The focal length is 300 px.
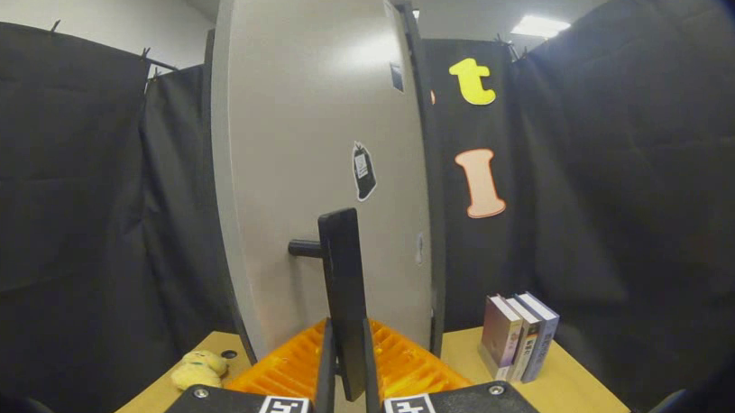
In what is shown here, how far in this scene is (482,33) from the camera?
2.676 metres

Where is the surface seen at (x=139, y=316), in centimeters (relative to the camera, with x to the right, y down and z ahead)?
(-86.5, 50.4, 80.3)

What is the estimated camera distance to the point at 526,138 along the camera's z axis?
3.636 ft

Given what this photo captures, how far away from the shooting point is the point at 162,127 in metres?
1.033

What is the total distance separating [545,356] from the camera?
19.09 inches

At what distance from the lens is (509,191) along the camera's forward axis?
1.121 meters

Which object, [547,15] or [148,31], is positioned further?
[547,15]

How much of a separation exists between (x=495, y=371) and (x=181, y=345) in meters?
1.150

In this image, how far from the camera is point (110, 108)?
0.821 m

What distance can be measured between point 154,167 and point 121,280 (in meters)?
0.553

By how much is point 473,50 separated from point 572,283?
126.6 centimetres

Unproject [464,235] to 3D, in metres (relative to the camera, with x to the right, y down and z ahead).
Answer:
(0.386, 0.135, 1.124)

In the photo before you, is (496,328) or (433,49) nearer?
(496,328)

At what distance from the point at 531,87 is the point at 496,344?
116.8 centimetres

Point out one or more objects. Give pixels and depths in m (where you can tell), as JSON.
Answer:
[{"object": "wooden table", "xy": [573, 396]}, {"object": "cabinet door", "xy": [320, 156]}, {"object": "yellow plush toy", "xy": [198, 370], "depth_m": 0.543}]

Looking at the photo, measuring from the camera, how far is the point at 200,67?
1.137 metres

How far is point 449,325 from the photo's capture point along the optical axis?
1093 millimetres
